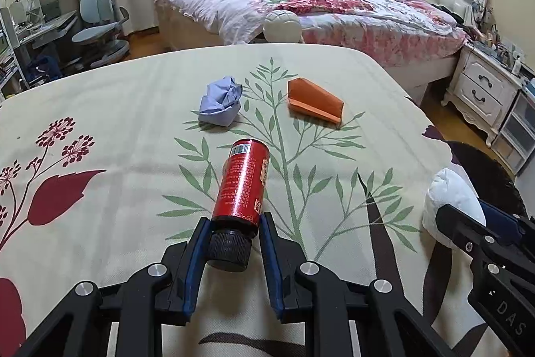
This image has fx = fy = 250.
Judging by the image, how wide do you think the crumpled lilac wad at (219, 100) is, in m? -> 0.036 m.
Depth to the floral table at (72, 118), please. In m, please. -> 0.248 m.
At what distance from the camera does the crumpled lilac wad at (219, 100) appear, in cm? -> 21.6 cm.
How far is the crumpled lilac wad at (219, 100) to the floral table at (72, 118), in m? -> 0.186 m.
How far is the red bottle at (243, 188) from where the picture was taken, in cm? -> 11.7 cm.
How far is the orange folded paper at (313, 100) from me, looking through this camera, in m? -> 0.216 m.
